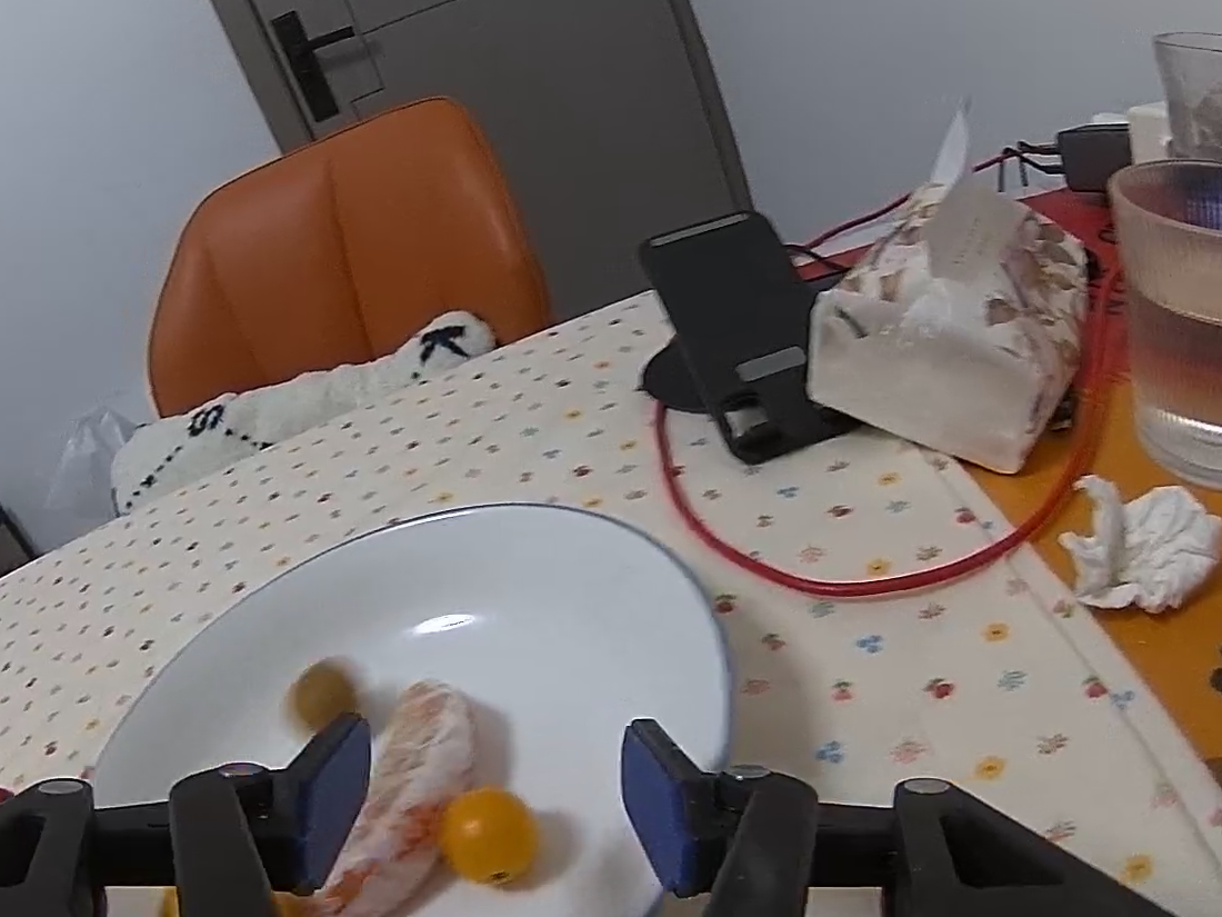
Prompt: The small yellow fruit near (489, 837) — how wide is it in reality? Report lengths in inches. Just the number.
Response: 1.0

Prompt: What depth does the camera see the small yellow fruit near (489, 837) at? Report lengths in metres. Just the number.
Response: 0.195

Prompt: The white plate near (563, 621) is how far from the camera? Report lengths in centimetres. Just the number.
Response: 26.1

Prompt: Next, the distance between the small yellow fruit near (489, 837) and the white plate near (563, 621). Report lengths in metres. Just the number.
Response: 0.084

